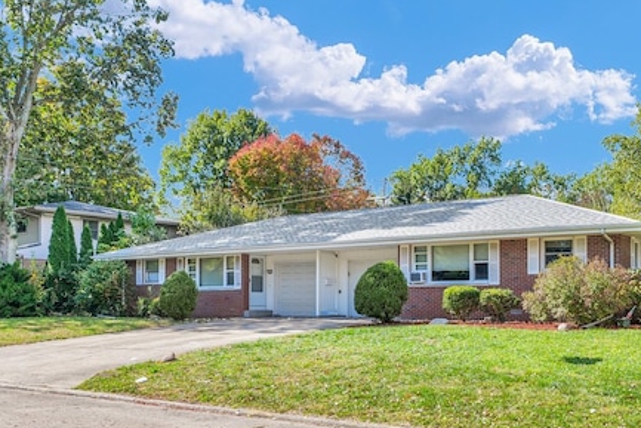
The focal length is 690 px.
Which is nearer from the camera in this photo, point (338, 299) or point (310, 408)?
point (310, 408)

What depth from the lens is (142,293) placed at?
2838cm

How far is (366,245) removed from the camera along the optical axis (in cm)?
2212

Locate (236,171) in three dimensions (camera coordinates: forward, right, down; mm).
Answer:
(47937, -5785, -2930)

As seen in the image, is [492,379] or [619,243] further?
[619,243]

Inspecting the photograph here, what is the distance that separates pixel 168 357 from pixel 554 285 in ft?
28.9

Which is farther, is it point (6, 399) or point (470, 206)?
point (470, 206)

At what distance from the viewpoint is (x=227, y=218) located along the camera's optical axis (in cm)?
4180

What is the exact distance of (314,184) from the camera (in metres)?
47.4

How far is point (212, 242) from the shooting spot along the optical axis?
27.3 m

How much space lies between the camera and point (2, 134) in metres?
32.0

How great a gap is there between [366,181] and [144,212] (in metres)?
18.4

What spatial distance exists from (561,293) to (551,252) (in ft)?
13.2

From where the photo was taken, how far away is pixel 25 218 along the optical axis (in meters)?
38.4

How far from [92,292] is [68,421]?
20.2 metres

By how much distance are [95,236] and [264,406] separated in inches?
1341

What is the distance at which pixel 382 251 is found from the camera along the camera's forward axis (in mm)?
23460

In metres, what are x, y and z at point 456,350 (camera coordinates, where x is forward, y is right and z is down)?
(11.45, 2.30, 2.30)

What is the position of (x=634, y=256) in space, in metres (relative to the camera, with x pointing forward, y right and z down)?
(19.92, 9.25, 1.26)

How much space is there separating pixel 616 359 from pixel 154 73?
25.9 metres

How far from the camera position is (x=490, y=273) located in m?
20.1

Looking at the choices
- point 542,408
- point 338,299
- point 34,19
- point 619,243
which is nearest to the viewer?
point 542,408

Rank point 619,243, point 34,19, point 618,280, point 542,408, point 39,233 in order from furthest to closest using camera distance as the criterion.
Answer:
point 39,233 > point 34,19 > point 619,243 > point 618,280 > point 542,408
